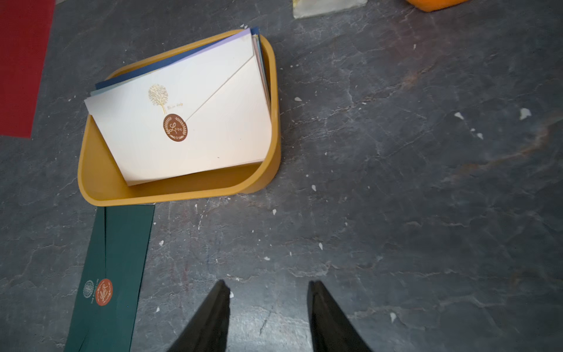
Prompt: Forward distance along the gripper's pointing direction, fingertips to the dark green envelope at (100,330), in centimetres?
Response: 7.9 centimetres or so.

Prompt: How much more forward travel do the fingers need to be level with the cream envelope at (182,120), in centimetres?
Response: Estimated 15.1 centimetres.

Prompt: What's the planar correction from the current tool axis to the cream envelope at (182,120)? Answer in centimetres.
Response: The in-plane displacement from the gripper axis to the cream envelope at (182,120) amounts to 9.7 centimetres left and 4.3 centimetres up.

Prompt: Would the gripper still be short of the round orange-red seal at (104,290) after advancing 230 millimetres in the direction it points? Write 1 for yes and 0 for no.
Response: 0

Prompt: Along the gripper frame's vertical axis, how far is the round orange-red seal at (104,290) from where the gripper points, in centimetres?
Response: It's 15.6 centimetres down.

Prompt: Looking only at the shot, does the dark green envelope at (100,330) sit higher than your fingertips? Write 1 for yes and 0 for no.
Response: 0.

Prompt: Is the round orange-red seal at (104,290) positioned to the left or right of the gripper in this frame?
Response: I'm going with left.

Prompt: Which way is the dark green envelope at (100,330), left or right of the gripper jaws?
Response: Left, that's it.

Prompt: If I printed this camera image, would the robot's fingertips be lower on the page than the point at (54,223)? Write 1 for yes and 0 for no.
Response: 1.

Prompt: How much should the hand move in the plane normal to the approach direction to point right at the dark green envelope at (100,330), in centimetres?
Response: Move the gripper 22.0 centimetres left and 19.0 centimetres down.

